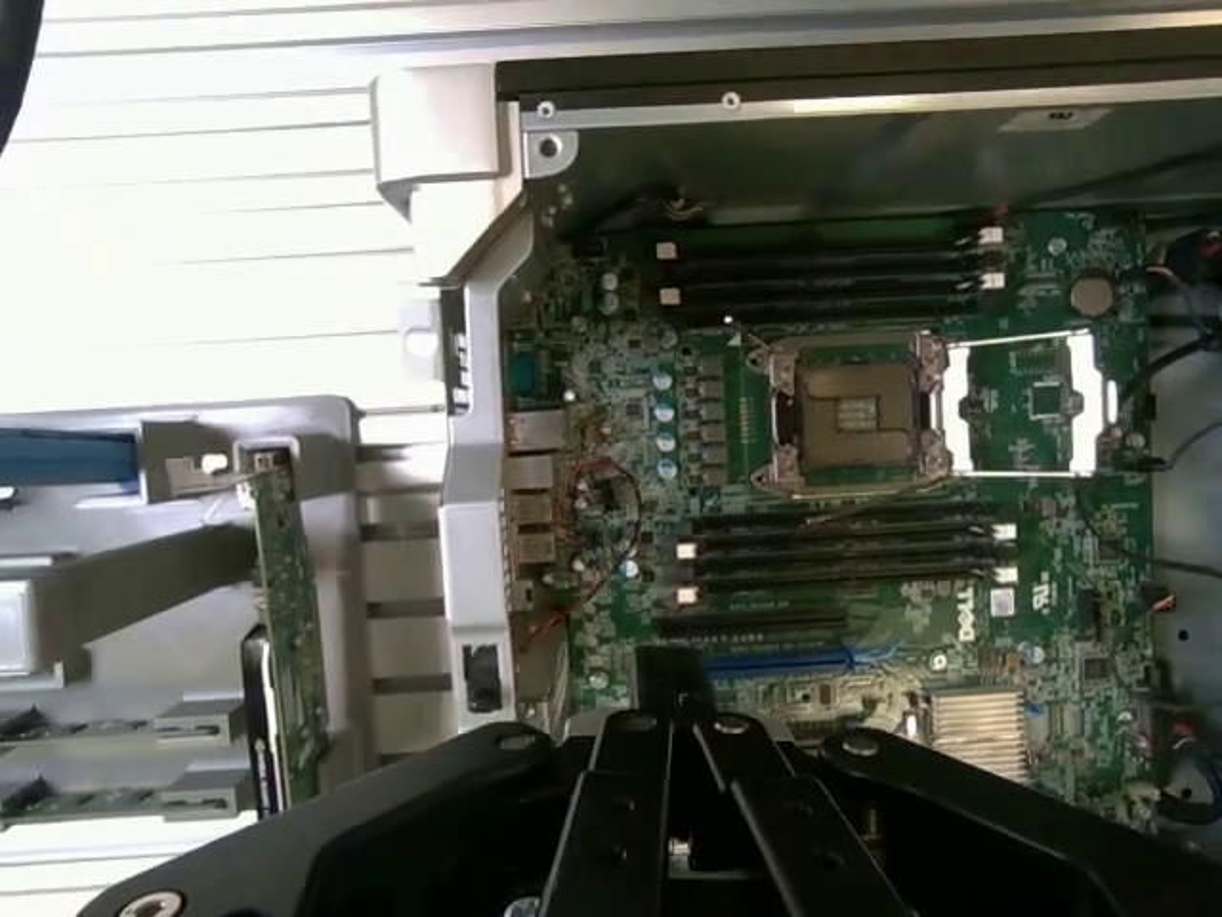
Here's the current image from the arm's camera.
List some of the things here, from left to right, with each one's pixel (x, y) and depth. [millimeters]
green circuit board card: [289, 610], 316 mm
black memory slot: [694, 256], 345 mm
black memory slot: [701, 623], 356 mm
black memory slot: [734, 268], 347 mm
black memory slot: [770, 581], 356 mm
black memory slot: [839, 306], 351 mm
metal CPU socket: [841, 400], 352 mm
green motherboard: [877, 476], 353 mm
black memory slot: [900, 511], 353 mm
black memory slot: [900, 532], 354 mm
black memory slot: [930, 283], 347 mm
black memory slot: [974, 547], 353 mm
silver heatsink: [984, 728], 354 mm

